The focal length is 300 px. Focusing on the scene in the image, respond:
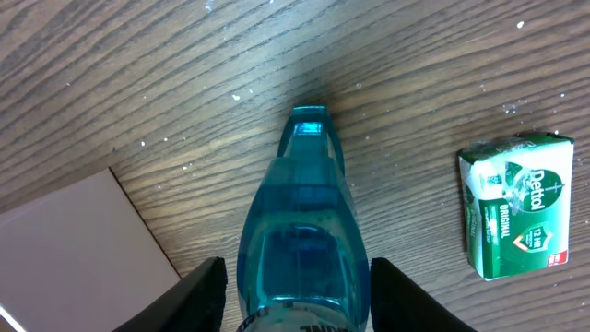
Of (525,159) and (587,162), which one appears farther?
(587,162)

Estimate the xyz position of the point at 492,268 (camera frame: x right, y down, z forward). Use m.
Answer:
(0.131, 0.068, 0.194)

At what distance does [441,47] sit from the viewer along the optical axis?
176mm

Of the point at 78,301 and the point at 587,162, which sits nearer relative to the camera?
the point at 78,301

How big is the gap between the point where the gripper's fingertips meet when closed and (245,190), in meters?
0.128

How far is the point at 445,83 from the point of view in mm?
183

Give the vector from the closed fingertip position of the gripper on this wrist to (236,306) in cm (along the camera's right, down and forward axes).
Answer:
(-4.8, 8.8, 16.3)

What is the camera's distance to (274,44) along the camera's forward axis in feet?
0.597

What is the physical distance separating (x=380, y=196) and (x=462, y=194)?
0.056 metres

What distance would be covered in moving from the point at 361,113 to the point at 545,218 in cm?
12.6

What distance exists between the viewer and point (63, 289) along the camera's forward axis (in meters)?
0.157

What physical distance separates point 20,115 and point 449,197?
0.307m

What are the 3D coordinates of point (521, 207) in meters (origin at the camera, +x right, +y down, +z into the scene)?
(0.136, 0.025, 0.176)

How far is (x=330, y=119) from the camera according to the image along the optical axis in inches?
7.42

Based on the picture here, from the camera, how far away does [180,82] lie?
0.635 ft

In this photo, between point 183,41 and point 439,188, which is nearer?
point 183,41

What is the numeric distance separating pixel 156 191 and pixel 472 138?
0.224 m

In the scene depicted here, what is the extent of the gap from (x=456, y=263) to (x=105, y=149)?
0.274 m

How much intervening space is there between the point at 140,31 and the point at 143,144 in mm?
74

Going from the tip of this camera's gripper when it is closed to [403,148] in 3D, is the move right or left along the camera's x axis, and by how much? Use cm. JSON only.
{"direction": "right", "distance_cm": 7.4}

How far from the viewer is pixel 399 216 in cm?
21.6

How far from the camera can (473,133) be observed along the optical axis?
19.2 centimetres

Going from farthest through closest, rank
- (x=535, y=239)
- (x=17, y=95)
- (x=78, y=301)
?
(x=17, y=95) > (x=535, y=239) > (x=78, y=301)

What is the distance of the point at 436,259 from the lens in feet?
0.745

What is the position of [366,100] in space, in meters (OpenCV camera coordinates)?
(0.047, -0.041, 0.190)

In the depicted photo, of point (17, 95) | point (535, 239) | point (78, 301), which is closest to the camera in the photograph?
point (78, 301)

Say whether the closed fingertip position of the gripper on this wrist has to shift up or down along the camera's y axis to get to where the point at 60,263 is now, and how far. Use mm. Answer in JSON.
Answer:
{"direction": "down", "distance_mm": 18}
